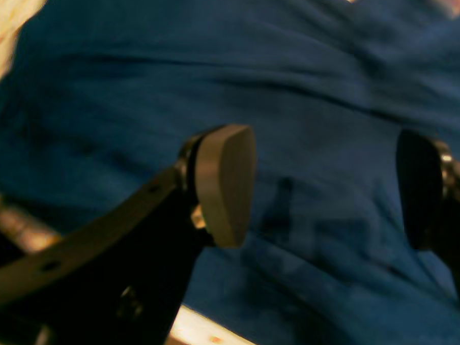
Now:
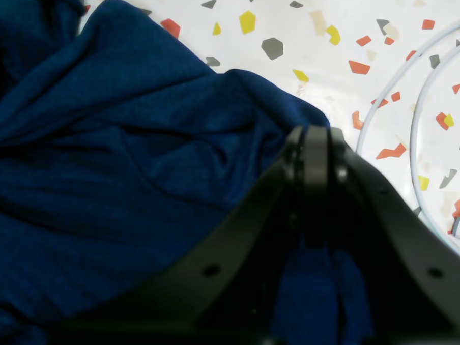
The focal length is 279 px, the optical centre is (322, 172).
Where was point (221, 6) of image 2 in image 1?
out of view
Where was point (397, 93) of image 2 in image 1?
out of view
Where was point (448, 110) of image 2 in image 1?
out of view
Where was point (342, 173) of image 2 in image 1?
moved
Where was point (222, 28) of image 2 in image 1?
out of view
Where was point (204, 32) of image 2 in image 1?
out of view
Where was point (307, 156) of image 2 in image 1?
moved
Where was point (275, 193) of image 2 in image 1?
on the gripper
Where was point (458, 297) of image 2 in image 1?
on the gripper
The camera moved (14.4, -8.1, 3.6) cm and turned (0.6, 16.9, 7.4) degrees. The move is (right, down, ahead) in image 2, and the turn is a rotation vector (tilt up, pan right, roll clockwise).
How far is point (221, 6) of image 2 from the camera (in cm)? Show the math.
Same point in image 1: out of view, so can't triangulate
Depth ~ 17.9 cm
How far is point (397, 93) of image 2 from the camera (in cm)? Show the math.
Same point in image 1: out of view, so can't triangulate
Depth ~ 18.7 cm
